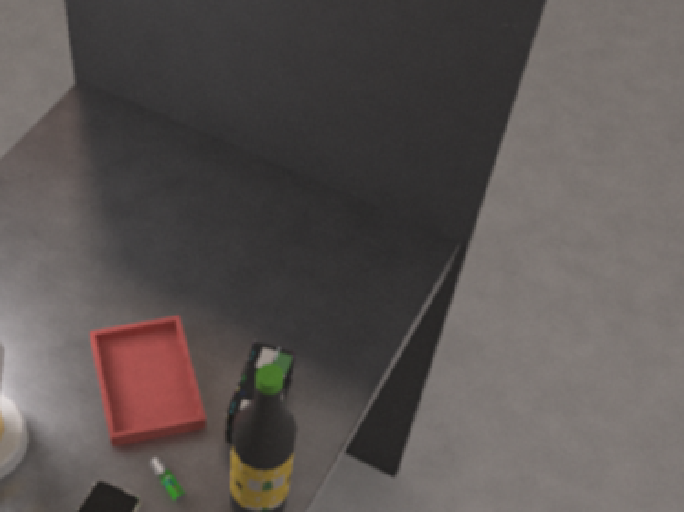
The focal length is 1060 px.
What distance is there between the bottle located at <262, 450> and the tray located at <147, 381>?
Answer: 0.32 m.
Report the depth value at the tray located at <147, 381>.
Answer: 1.48 m.
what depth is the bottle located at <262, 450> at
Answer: 1.21 m.
